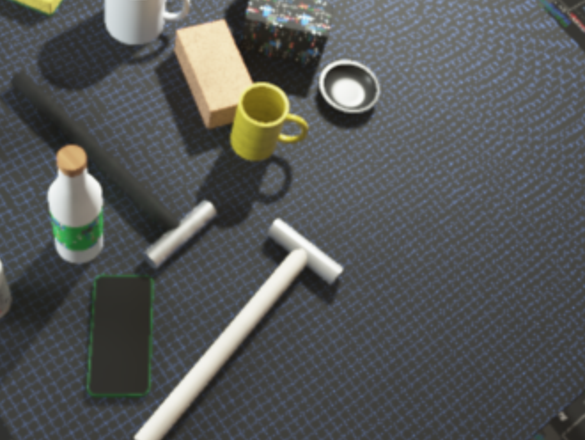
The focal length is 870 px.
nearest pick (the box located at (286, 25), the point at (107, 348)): point at (107, 348)
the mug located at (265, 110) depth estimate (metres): 1.2
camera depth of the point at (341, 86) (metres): 1.3
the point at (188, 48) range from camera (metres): 1.2
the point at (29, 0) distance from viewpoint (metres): 1.3
